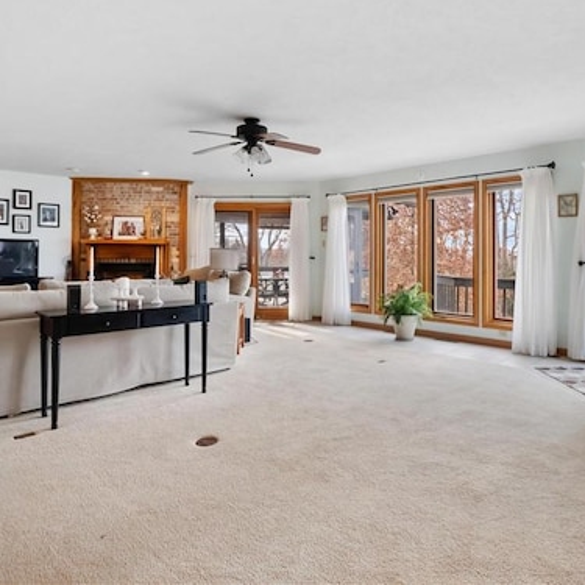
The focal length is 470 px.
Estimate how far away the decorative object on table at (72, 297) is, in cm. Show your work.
Endpoints: (73, 284), (73, 314)
True size ≈ 21.0 cm
Apparent size = 314 - 284 = 30 px
Depth = focal length × true size / apparent size = 470 × 21.0 / 30 = 329.0 cm
